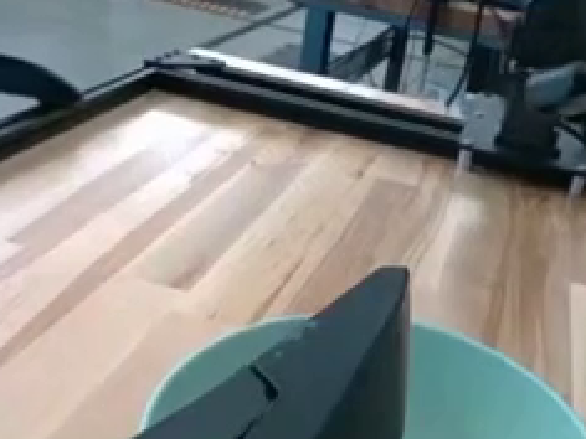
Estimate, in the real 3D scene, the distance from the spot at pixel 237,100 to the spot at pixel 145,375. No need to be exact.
441 mm
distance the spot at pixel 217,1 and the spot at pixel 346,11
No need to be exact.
3619 mm
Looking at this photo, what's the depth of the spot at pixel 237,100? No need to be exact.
808 mm
